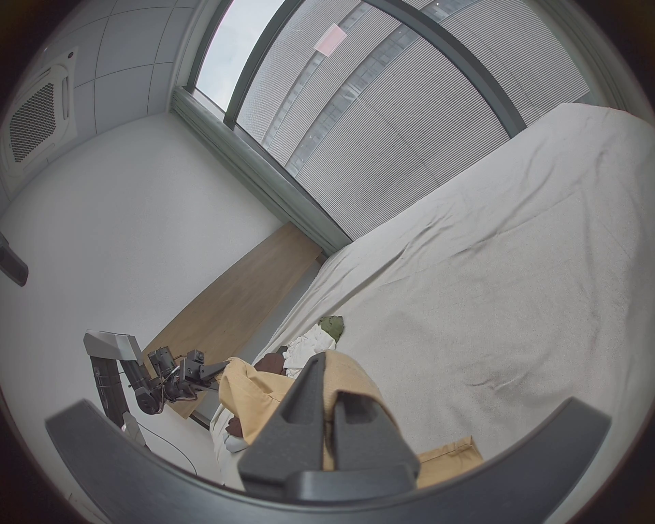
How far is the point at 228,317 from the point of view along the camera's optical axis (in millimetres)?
912

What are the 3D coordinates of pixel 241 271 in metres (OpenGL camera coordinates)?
(-0.554, -0.059, -1.075)

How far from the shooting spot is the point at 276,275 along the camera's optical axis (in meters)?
1.198

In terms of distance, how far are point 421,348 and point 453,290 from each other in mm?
135

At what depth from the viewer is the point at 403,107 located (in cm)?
77.1

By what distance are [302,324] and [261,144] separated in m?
1.500

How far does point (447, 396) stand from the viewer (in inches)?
6.97

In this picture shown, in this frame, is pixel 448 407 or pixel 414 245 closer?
pixel 448 407

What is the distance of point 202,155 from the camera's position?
127.0 centimetres

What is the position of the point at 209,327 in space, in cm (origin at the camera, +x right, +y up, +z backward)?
(-64.9, -35.8, -83.0)

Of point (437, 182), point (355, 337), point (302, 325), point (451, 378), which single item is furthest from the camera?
point (437, 182)

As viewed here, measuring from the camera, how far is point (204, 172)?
1227 millimetres

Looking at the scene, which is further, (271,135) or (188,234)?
(271,135)

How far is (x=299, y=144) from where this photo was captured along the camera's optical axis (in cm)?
119.5

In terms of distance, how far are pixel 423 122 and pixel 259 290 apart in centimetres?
143.1

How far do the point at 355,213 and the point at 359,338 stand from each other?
106.4 centimetres

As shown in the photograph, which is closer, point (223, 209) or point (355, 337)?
point (355, 337)

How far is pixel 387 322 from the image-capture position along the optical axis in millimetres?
403

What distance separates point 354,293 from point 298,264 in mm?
761

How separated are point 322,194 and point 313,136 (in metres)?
0.449

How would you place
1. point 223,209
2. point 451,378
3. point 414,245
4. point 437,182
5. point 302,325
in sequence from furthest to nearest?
1. point 223,209
2. point 437,182
3. point 302,325
4. point 414,245
5. point 451,378

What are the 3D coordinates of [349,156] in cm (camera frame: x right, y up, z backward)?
(15.1, 72.5, -110.0)

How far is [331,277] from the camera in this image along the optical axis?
3.410 feet
